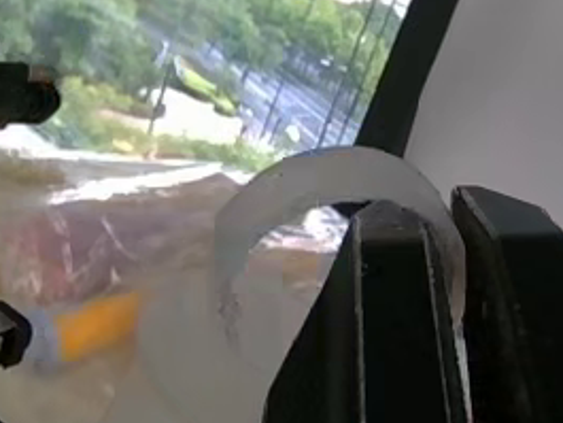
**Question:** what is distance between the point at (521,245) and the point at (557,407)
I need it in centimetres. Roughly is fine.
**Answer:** They're about 2 cm apart.

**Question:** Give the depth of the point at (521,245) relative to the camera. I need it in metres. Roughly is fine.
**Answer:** It's roughly 0.08 m from the lens.

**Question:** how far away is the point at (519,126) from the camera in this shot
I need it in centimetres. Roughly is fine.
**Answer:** It's roughly 77 cm from the lens.

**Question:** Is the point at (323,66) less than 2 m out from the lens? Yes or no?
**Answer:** Yes

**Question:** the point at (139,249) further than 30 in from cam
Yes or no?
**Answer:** No

